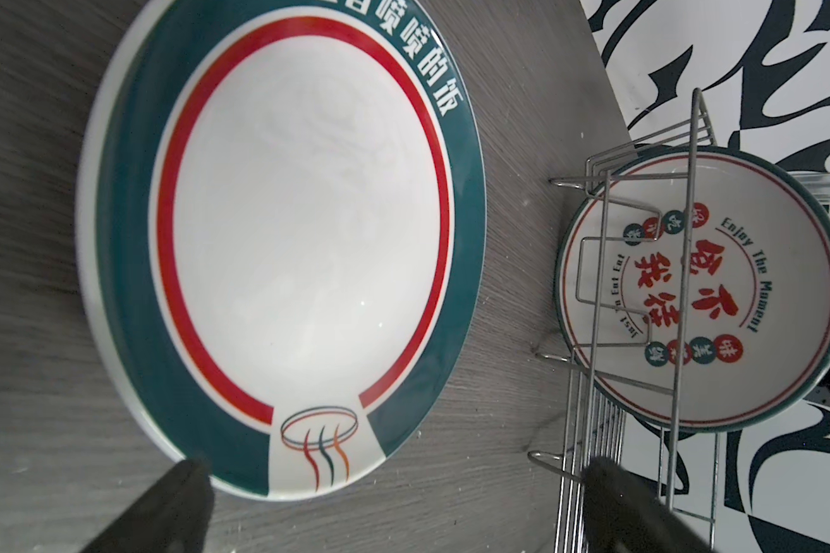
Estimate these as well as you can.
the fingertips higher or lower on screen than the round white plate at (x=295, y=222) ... Lower
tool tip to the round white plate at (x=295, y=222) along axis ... 9.7 centimeters
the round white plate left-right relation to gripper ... Left
